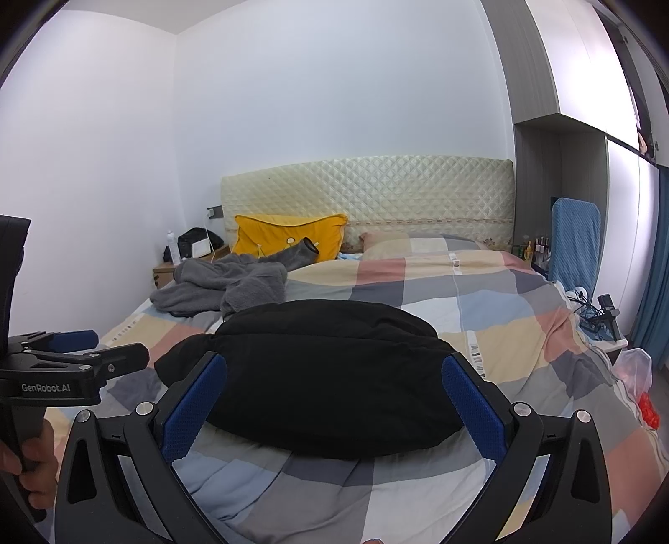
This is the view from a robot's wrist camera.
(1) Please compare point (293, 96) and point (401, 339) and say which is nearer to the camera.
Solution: Point (401, 339)
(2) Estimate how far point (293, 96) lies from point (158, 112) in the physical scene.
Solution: 104.2 cm
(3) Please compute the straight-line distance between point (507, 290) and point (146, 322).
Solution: 134.4 cm
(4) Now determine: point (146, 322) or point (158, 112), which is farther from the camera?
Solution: Point (158, 112)
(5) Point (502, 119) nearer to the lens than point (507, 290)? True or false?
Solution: False
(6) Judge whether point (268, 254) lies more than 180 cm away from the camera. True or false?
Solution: False
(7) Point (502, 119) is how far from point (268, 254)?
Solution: 158.6 cm
